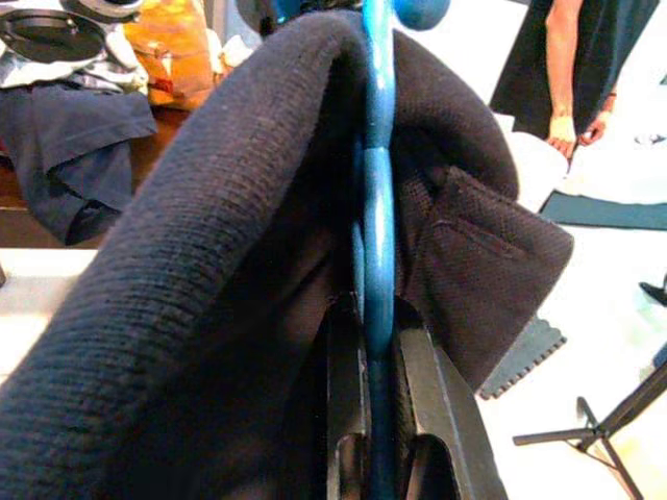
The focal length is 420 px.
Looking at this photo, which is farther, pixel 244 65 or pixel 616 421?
pixel 616 421

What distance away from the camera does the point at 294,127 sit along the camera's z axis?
71mm

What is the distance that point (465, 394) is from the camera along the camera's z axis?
0.070 m

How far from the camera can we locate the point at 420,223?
114 millimetres

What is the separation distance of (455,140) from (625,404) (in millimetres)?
1150

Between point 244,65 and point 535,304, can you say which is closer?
point 244,65

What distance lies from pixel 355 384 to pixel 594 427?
1.302 m

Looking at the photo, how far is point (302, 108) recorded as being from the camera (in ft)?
0.237

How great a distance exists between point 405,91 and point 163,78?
0.745 meters

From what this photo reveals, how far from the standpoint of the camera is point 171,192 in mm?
63

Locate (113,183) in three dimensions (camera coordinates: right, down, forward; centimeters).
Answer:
(-29.2, -8.1, 55.2)

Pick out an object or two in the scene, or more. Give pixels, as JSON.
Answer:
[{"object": "blue hanger", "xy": [377, 208]}]

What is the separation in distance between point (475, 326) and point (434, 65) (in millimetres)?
68

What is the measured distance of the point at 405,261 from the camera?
11.8 centimetres

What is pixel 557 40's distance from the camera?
103.6 centimetres

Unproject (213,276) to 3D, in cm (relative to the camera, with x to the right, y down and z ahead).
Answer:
(-1.8, 0.5, 6.3)

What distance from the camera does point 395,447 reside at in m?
0.070

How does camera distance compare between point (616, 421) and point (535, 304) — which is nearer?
point (535, 304)
